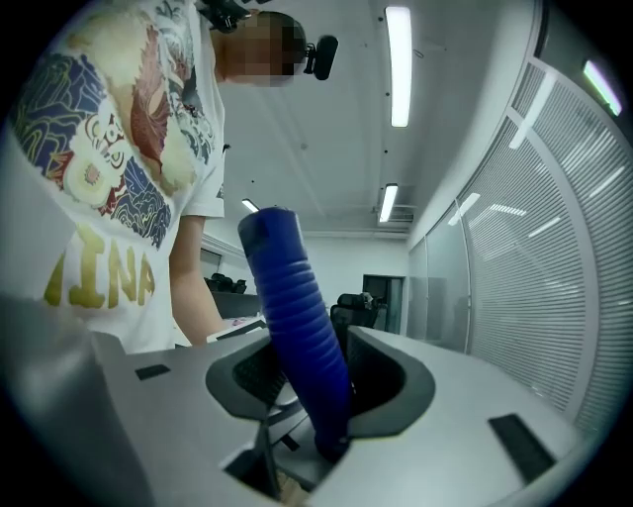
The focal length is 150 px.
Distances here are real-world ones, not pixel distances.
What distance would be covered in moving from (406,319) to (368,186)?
3.39m

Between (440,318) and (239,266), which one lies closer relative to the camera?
(440,318)

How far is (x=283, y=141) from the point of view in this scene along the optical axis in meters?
2.23

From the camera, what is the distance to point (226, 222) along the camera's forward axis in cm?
416.0

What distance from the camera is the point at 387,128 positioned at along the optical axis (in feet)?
6.16

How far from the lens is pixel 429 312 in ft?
7.06

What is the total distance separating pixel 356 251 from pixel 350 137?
3028 millimetres

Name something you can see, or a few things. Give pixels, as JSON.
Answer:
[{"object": "handle", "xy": [292, 317]}]

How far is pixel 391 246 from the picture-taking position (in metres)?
4.17

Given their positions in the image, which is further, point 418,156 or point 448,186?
point 418,156

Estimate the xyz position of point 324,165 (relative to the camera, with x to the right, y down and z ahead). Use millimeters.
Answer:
(104, -1763, 2747)

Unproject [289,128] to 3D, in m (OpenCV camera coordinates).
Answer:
(-0.510, -2.096, 2.037)

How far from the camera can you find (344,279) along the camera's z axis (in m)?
4.25

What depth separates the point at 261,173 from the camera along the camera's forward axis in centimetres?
293.9

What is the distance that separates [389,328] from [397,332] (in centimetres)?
25.3

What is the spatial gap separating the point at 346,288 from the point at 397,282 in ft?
4.79

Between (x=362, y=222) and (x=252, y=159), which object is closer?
(x=252, y=159)

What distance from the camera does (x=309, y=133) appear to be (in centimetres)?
212.6
